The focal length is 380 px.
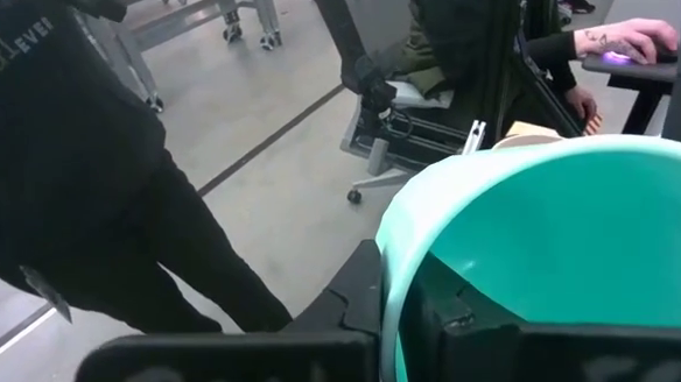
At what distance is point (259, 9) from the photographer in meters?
3.260

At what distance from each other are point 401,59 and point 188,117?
2.002 meters

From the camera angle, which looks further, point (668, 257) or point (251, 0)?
point (251, 0)

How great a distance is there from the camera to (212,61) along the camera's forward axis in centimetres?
336.9

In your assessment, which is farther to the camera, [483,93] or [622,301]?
[483,93]

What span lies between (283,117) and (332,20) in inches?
75.28

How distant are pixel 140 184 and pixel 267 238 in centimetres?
115.5

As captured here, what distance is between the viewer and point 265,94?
2.797 meters

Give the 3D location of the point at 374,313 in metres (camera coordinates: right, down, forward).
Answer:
(0.006, 0.021, 0.064)

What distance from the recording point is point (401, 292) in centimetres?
7.8

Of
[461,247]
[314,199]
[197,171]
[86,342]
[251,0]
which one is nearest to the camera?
[461,247]

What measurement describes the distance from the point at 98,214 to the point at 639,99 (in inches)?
78.62

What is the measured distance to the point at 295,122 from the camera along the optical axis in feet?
8.058

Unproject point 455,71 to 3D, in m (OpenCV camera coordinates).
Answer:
(0.315, -0.328, 1.033)

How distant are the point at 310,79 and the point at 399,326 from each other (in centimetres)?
291.8

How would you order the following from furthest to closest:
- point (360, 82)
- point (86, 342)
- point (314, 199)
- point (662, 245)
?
1. point (314, 199)
2. point (86, 342)
3. point (360, 82)
4. point (662, 245)

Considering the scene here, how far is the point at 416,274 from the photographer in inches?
3.15

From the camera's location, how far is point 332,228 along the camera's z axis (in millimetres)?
1755

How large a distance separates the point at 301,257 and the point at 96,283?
1023 millimetres

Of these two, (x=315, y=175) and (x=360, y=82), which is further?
(x=315, y=175)

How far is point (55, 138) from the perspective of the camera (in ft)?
1.738

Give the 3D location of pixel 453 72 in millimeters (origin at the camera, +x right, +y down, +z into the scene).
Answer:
(311, -327, 1041)

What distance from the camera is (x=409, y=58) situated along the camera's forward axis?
3.798 ft
